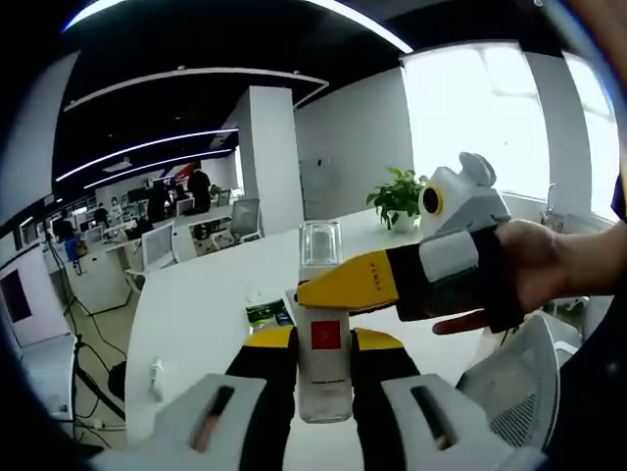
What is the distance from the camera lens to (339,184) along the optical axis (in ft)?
11.023

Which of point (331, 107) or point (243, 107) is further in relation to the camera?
point (331, 107)

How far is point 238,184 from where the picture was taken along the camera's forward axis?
5.267m

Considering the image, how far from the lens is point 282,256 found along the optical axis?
925 millimetres

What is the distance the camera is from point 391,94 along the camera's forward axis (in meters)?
2.175

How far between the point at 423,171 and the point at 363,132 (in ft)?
3.500

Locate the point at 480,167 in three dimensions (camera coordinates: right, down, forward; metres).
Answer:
(0.141, -0.059, 0.130)

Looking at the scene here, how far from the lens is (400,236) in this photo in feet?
3.360

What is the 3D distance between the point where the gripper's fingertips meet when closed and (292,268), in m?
0.693

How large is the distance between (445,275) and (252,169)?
10.089ft

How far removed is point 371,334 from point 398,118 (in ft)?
9.368

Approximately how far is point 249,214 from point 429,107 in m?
2.514

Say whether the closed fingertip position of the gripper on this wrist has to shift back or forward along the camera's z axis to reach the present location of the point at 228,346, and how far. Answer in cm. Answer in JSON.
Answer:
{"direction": "forward", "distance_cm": 29.0}

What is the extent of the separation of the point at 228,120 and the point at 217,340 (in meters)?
4.946

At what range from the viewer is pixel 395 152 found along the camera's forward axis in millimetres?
2436

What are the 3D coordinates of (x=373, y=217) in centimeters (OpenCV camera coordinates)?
(41.2, -13.2, 147.3)

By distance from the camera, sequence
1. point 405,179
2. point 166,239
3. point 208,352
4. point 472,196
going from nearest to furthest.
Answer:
point 472,196 < point 208,352 < point 405,179 < point 166,239

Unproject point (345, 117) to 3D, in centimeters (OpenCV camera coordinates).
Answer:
(44.2, -186.8, 287.5)

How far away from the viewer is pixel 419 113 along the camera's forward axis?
2005 millimetres

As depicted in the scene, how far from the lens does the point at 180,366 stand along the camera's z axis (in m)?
0.332

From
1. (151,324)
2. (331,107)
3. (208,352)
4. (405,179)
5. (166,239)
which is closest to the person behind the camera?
(208,352)

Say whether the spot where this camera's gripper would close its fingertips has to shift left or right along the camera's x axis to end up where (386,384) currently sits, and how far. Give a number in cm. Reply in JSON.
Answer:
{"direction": "right", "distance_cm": 2.7}

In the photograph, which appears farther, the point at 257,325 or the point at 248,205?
the point at 248,205

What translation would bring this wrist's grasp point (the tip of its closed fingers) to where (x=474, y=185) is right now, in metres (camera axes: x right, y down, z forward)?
(0.132, -0.091, 0.006)

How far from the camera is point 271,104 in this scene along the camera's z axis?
2604 millimetres

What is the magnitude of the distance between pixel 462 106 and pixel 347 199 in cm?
227.7
